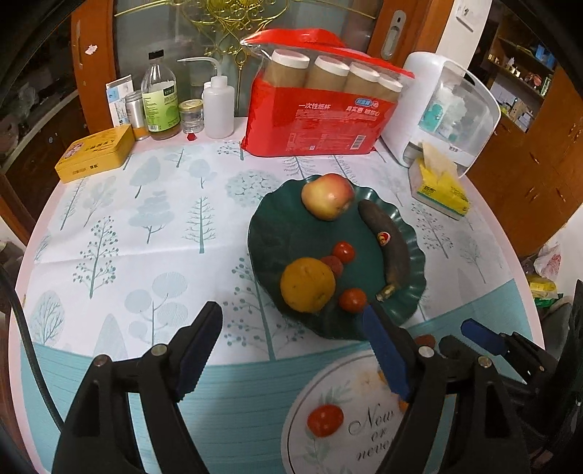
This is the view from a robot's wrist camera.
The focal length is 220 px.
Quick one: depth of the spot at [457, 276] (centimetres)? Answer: 31.0 cm
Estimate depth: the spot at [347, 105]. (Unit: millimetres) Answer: 312 mm
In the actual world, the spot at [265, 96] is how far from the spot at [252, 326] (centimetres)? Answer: 30.5 cm
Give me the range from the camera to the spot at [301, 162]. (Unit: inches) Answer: 15.5 in
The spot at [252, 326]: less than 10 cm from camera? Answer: Nope
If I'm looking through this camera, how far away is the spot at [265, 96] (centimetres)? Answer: 26.8 cm
